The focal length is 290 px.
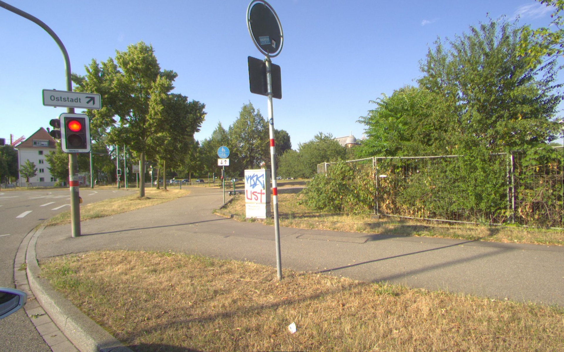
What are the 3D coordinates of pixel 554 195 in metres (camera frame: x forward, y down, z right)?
(6.92, 0.32, 6.53)

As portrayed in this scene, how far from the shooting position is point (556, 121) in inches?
254

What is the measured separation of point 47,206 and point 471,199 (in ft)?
67.6

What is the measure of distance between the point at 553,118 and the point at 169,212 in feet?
41.6

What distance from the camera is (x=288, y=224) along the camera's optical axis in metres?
7.97

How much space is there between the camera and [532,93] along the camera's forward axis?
6.42 metres

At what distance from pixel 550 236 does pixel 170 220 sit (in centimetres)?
995

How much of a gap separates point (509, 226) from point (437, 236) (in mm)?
2557

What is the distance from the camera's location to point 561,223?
6.85 meters

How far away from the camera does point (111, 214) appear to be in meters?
12.0

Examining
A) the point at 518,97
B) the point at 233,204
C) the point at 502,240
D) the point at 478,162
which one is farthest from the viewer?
the point at 233,204

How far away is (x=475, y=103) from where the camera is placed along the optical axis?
7.22 metres

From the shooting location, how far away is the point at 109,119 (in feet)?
52.7

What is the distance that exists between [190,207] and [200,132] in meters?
6.78

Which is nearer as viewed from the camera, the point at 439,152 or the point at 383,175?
the point at 439,152

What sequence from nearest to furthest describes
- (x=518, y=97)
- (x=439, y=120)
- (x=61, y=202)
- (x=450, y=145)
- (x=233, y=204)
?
(x=518, y=97) → (x=439, y=120) → (x=450, y=145) → (x=233, y=204) → (x=61, y=202)

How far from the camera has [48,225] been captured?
9610mm

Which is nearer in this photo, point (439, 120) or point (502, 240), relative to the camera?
point (502, 240)

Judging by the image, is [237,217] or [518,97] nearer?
[518,97]

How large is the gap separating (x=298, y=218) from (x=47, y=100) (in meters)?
7.40

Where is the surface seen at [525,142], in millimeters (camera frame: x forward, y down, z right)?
(7377, -962, 6215)

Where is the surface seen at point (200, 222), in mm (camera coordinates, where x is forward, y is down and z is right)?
(9226, 1262, -2627)

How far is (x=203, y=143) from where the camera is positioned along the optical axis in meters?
42.3
